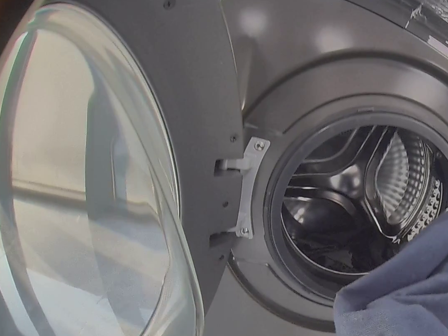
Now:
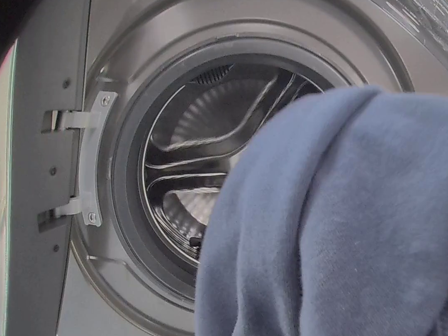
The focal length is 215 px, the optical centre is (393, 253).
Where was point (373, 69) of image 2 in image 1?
out of view
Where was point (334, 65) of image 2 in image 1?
[442, 134]
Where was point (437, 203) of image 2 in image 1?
out of view
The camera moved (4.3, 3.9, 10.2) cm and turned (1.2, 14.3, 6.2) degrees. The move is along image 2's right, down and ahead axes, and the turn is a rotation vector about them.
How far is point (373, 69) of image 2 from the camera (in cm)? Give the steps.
In image 1: out of view, so can't triangulate
Depth ≈ 20.6 cm
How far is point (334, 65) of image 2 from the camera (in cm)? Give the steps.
In image 1: (442, 134)
Lens distortion: too large to triangulate
Depth ≈ 18.0 cm
